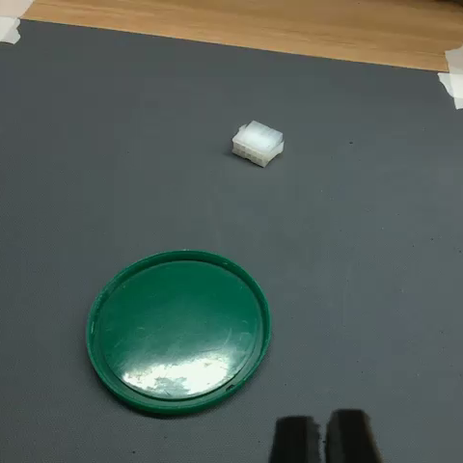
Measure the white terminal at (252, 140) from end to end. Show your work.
Actual size ≈ 3.0 cm
Endpoints: (236, 133), (280, 153)
Size in the image = √((280 - 236)² + (153 - 133)²) = 48 px
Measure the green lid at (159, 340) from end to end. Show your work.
Actual size ≈ 8.7 cm
Endpoints: (97, 375), (260, 286)
Size in the image = √((260 - 97)² + (375 - 286)²) = 186 px
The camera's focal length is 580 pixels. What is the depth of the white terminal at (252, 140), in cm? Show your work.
Distance from the camera = focal length × actual size / size in the image = 580 × 3.0 / 48 = 36.2 cm
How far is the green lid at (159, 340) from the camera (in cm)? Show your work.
Distance from the camera = focal length × actual size / size in the image = 580 × 8.7 / 186 = 27.1 cm
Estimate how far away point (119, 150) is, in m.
0.367
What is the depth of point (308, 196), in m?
0.359
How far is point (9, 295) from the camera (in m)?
0.293
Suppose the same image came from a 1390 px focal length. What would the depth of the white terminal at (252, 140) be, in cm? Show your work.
Distance from the camera = focal length × actual size / size in the image = 1390 × 3.0 / 48 = 86.9 cm
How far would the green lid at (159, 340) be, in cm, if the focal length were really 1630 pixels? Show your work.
Distance from the camera = focal length × actual size / size in the image = 1630 × 8.7 / 186 = 76.2 cm
